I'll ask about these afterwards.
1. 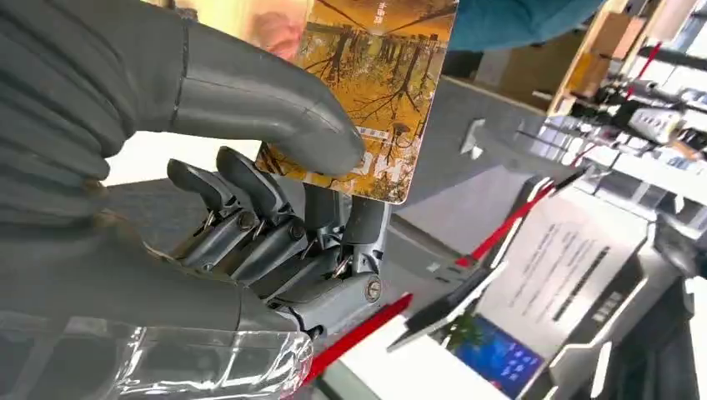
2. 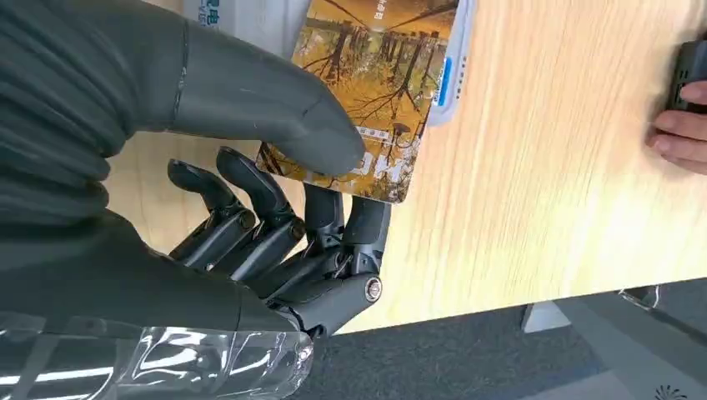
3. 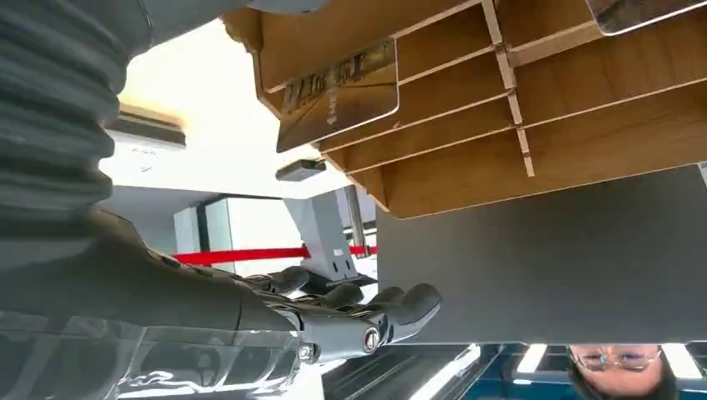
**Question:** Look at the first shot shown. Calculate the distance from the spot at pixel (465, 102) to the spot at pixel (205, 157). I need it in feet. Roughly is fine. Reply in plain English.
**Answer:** A string stretched from the spot at pixel (465, 102) to the spot at pixel (205, 157) would measure 10ft.

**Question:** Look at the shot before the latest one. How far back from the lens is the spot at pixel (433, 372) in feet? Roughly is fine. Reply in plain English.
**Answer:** The spot at pixel (433, 372) has a depth from the camera of 5ft.

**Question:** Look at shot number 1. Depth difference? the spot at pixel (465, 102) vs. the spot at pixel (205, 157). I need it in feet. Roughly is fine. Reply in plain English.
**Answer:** How much farther the spot at pixel (465, 102) is than the spot at pixel (205, 157) from the camera: 9ft.

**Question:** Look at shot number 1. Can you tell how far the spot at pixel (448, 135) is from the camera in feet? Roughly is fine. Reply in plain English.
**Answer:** The z-distance from the camera to the spot at pixel (448, 135) is 10ft.

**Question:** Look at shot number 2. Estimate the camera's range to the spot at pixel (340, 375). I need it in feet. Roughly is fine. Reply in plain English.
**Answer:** From where the picture was taken, the spot at pixel (340, 375) is about 4ft away.

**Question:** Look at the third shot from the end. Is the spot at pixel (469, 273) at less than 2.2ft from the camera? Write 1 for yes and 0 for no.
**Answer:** 0

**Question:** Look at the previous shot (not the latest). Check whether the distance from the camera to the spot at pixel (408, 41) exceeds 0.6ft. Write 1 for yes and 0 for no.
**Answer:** 0

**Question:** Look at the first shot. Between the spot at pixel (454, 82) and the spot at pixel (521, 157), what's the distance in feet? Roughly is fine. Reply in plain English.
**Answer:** The distance separating the spot at pixel (454, 82) and the spot at pixel (521, 157) is roughly 3ft.

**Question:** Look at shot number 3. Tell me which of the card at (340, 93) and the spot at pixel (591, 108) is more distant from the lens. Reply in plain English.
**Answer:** In terms of distance to the camera, between the card at (340, 93) and the spot at pixel (591, 108) the larger belongs to the spot at pixel (591, 108).

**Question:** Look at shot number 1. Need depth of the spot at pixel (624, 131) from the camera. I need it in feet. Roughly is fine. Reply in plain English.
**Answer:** The distance between the lens and the spot at pixel (624, 131) is 12ft.

